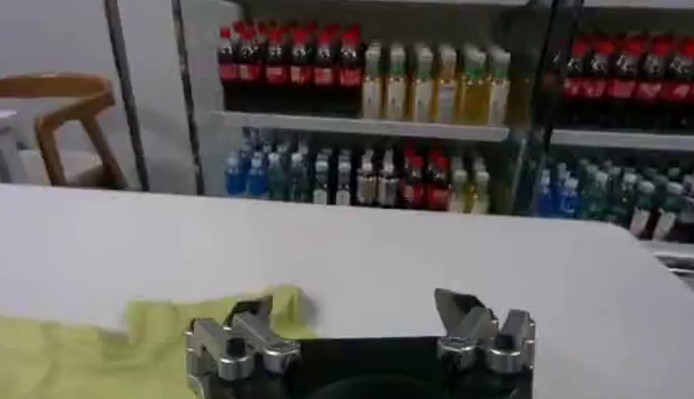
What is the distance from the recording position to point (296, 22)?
4.749ft

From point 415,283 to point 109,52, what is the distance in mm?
1952

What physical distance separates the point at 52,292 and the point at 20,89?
5.408ft

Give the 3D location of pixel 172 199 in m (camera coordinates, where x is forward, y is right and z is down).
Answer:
(0.552, -0.236, 0.000)

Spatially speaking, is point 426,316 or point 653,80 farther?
point 653,80

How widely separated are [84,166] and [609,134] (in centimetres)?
172.4

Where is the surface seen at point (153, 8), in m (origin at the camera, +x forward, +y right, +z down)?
(1.718, -0.804, -0.793)

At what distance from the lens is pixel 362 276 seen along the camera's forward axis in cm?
40.7

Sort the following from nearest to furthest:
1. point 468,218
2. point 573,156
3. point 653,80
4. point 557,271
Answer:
point 557,271 → point 468,218 → point 653,80 → point 573,156

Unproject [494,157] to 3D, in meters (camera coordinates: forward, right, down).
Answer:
(1.310, 0.471, -0.133)

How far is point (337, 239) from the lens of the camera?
47.1 cm

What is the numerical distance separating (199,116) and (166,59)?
790mm

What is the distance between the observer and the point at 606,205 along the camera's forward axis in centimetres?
125.0

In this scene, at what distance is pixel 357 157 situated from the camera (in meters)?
1.400

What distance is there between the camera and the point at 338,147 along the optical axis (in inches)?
57.19

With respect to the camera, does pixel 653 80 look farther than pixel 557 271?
Yes

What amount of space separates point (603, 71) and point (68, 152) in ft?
6.098

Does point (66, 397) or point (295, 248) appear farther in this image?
point (295, 248)

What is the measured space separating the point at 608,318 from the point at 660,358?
0.163 feet

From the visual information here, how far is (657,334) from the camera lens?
1.121ft

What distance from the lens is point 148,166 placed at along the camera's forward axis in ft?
6.683

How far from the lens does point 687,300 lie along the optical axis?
38.5 centimetres

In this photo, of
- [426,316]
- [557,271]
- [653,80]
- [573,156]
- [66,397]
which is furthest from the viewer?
[573,156]
